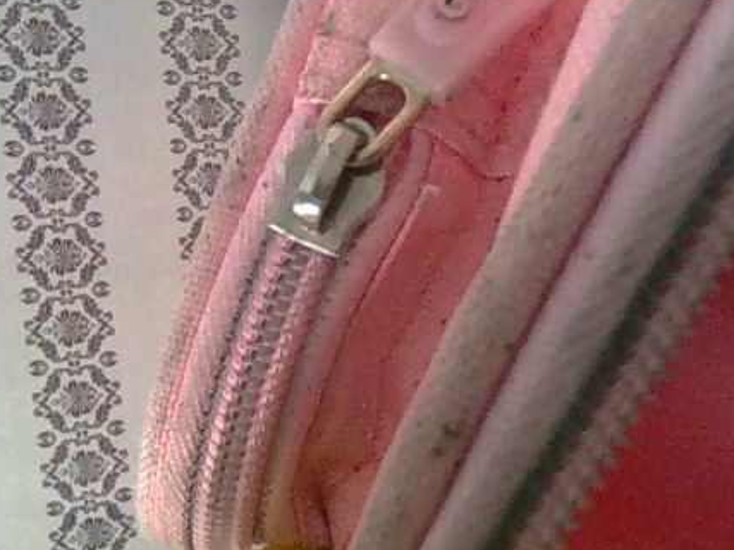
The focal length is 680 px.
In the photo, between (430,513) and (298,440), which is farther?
(298,440)

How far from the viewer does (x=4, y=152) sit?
0.531 meters

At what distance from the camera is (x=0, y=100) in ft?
1.746

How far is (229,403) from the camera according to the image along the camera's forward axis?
0.246ft

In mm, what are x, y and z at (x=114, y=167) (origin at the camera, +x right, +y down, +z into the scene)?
(-214, -91, 569)

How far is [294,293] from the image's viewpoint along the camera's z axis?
73 millimetres

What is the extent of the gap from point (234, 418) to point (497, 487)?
0.108 feet

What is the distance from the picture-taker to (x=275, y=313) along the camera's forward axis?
74mm

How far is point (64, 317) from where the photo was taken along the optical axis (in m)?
0.547

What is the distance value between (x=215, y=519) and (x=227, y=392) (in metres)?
0.016

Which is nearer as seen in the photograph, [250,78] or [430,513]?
[430,513]

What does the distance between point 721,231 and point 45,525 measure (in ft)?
1.970

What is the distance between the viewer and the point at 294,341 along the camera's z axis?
2.92 inches

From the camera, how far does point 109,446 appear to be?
557 millimetres

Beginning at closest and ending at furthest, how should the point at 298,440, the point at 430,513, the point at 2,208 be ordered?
the point at 430,513, the point at 298,440, the point at 2,208

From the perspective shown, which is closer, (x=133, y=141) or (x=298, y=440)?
(x=298, y=440)

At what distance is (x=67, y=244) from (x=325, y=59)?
53.2 cm

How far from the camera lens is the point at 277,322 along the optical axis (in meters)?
0.074

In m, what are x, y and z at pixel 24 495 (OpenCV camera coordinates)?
(-0.280, 0.180, 0.528)

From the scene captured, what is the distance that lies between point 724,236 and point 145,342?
0.569m

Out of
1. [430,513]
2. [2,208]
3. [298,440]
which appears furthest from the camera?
[2,208]

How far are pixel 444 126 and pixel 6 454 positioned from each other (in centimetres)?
56.3

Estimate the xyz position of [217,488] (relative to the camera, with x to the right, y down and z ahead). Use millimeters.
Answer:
(-17, 25, 77)
